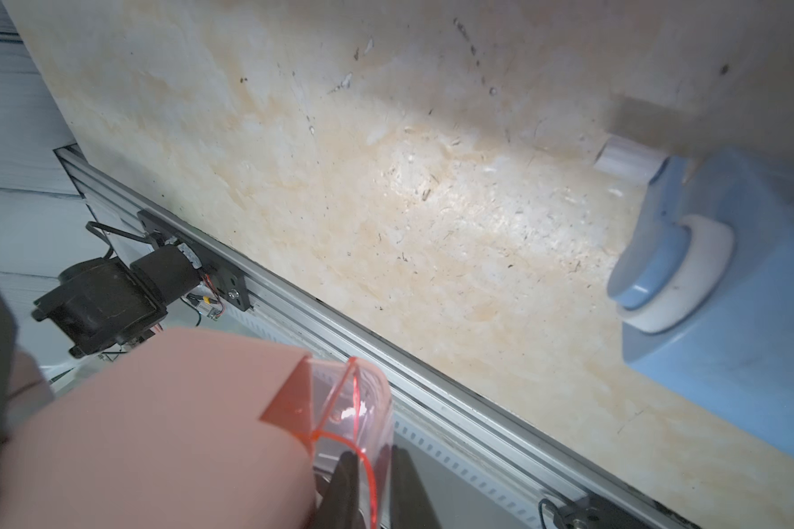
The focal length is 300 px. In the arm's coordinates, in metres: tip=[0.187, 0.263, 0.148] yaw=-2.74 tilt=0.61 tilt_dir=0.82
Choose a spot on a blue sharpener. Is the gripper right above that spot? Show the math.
Blue sharpener: pixel (719, 302)
Spot straight below the gripper: (498, 246)
Gap right in the image: about 0.065 m
Gap up in the image: about 0.047 m (as if seen from straight overhead; perspective puts the point's pixel below the landing spot)
Image right, in the arm's axes = (cos(yaw), sin(yaw)) = (cos(-2.74), sin(-2.74)) = (-0.920, -0.391)
Image up, in the arm's axes = (-sin(yaw), cos(yaw)) = (0.391, -0.920)
Move = gap right * image right + gap up * image up = 0.065 * (-0.920, -0.391) + 0.047 * (0.391, -0.920) = (-0.041, -0.069) m
Goal = tip + move = (0.187, 0.263) + (-0.041, -0.069) = (0.146, 0.194) m
Distance to move = sqrt((-0.041)^2 + (-0.069)^2) = 0.080 m
Lined up (within 0.02 m)? 0.080 >= 0.02, so no
